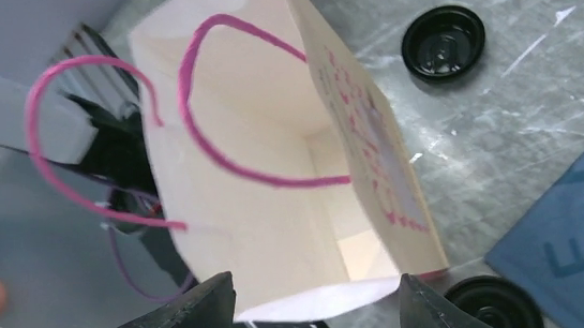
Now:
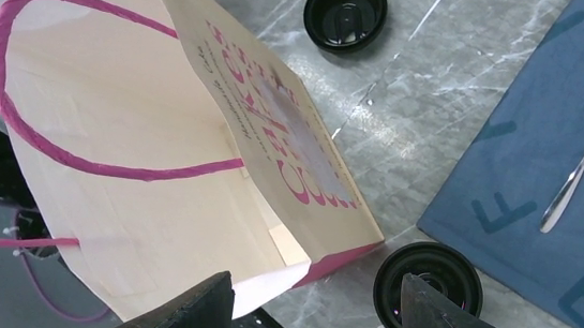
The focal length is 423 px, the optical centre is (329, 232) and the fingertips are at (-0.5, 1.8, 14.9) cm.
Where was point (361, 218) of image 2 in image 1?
[431, 243]
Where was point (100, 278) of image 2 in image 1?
[197, 260]
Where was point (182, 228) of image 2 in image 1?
[267, 230]
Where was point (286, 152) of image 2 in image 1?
[379, 173]
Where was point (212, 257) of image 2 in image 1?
[286, 259]
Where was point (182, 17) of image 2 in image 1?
[309, 43]
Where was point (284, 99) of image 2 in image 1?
[376, 121]
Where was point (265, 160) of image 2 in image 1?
[364, 179]
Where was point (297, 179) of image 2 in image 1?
[387, 199]
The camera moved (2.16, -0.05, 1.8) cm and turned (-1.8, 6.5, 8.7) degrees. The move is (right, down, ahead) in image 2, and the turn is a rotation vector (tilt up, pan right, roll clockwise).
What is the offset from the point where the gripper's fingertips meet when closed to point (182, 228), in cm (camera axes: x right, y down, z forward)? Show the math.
Match in image 1: (267, 230)
Lens distortion: small
Without the rotation = (267, 230) rotated by (1.8, -6.5, -8.7) degrees = (216, 230)
Parallax in x = 216 − 182 = 34 px
Pixels from centre = 216 − 329 = -113 px
Depth = (focal length × move right − pixels from centre × move ahead) ÷ parallax = (423 × 2.16 − (-113) × 1.8) ÷ 34 = (913.68 − (-203.4)) ÷ 34 = 1117.08 ÷ 34 = 32.9 cm
Right of the camera = (x − centre x) × depth ÷ focal length = (182 − 329) × 32.9 ÷ 423 = -11.4 cm
Down from the camera = (y − centre y) × depth ÷ focal length = (228 − 232) × 32.9 ÷ 423 = -0.3 cm
Offset = (right, down, depth) − fingertips = (-11.4, -0.3, 32.9) − (-0.5, 1.8, 14.9) = (-10.9, -2.1, 18.0) cm
If I closed now, would that point be between the fingertips? no
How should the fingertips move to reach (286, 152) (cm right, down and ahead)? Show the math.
Match in image 1: (379, 173)
Lens distortion: small
Without the rotation = (379, 173) rotated by (1.8, -6.5, -8.7) degrees = (321, 157)
Parallax in x = 321 − 286 = 35 px
Pixels from centre = 321 − 329 = -8 px
Depth = (focal length × move right − pixels from centre × move ahead) ÷ parallax = (423 × 2.16 − (-8) × 1.8) ÷ 35 = (913.68 − (-14.4)) ÷ 35 = 928.08 ÷ 35 = 26.5 cm
Right of the camera = (x − centre x) × depth ÷ focal length = (286 − 329) × 26.5 ÷ 423 = -2.7 cm
Down from the camera = (y − centre y) × depth ÷ focal length = (152 − 232) × 26.5 ÷ 423 = -5.0 cm
Offset = (right, down, depth) − fingertips = (-2.7, -5.0, 26.5) − (-0.5, 1.8, 14.9) = (-2.2, -6.8, 11.6) cm
If I closed now, would that point be between the fingertips? no
